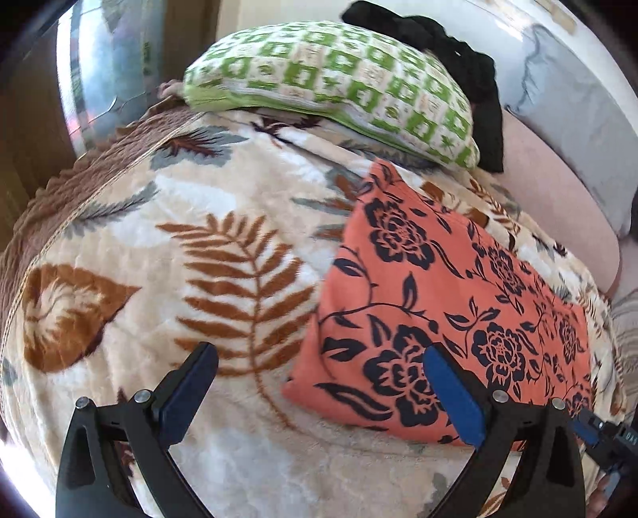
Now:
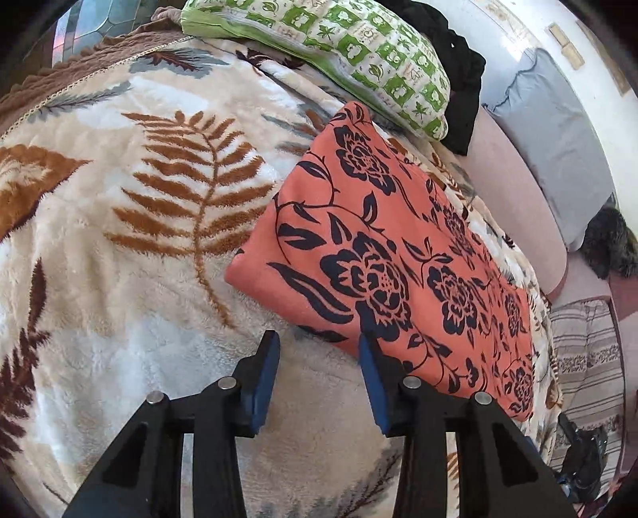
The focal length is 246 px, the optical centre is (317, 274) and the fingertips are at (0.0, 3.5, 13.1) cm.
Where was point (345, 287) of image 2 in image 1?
[385, 387]
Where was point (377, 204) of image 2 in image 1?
[416, 285]
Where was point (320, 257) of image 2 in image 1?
[363, 363]
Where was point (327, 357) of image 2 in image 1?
[376, 438]
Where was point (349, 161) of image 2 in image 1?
[384, 242]
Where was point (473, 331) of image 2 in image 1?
[520, 384]
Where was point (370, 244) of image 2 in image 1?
[410, 336]
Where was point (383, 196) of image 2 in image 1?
[422, 272]
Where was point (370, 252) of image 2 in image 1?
[410, 345]
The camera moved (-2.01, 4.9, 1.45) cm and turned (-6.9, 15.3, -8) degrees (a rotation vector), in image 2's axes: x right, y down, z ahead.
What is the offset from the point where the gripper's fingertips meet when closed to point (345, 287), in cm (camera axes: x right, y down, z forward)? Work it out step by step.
Same point in image 1: (385, 387)
Lens distortion: too large to triangulate
Estimated depth ≈ 13.7 cm
Right of the camera = (x - centre x) × depth / focal length = (345 - 317) × 13.7 / 246 = 1.6 cm
Down from the camera = (y - centre y) × depth / focal length = (287 - 274) × 13.7 / 246 = 0.7 cm
Offset = (right, down, depth) - fingertips = (1.6, 0.7, 13.7) - (0.0, 3.5, 13.1) = (1.6, -2.8, 0.6) cm
Between the fingers? no
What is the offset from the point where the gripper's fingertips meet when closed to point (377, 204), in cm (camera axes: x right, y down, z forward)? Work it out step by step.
Same point in image 1: (416, 285)
Lens distortion: too large to triangulate
Estimated depth ≈ 19.0 cm
Right of the camera ≈ 4.8 cm
Down from the camera ≈ -5.7 cm
Offset = (right, down, depth) - fingertips = (4.8, -5.7, 19.0) - (0.0, 3.5, 13.1) = (4.8, -9.2, 5.9) cm
Between the fingers? no
